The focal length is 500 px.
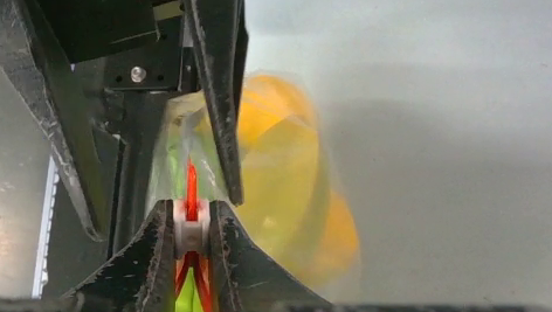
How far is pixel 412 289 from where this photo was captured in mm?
394

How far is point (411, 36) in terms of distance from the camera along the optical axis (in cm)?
43.9

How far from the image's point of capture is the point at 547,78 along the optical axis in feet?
1.381

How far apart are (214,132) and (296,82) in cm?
28.2

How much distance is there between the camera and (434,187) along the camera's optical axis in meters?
0.409

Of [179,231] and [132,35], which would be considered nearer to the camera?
[179,231]

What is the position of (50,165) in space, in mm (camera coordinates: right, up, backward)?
(-208, -9, -439)

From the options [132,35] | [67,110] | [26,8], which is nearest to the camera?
[26,8]

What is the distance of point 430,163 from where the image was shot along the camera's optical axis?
0.414m

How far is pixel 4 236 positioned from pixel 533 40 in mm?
477

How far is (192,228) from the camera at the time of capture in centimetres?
12.8

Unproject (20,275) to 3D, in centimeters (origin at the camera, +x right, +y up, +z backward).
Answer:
(-22.6, -10.6, -41.7)

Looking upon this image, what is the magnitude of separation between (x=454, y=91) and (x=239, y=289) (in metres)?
0.379

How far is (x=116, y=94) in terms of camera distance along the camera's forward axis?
0.446 m

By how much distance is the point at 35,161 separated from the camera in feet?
1.446

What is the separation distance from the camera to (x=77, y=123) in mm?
170

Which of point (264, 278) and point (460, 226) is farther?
point (460, 226)

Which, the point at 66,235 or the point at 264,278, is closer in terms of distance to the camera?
the point at 264,278

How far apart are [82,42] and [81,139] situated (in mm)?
46

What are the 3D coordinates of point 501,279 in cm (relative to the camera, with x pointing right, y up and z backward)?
(15.9, -8.9, -39.0)

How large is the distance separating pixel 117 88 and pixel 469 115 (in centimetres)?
29.6

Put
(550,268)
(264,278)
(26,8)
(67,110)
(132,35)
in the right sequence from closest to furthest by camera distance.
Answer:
1. (264,278)
2. (26,8)
3. (67,110)
4. (132,35)
5. (550,268)

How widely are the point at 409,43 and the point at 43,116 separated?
0.350 meters
